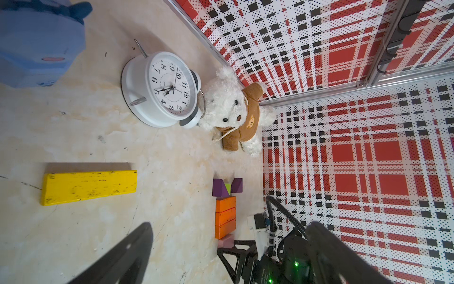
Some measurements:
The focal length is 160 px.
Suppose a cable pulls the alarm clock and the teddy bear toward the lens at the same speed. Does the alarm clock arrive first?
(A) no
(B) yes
(B) yes
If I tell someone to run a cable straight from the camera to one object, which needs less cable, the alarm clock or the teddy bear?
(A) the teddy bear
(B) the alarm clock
(B) the alarm clock
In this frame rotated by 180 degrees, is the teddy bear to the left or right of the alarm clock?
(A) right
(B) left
(B) left
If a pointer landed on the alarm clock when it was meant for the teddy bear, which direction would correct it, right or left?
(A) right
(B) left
(A) right
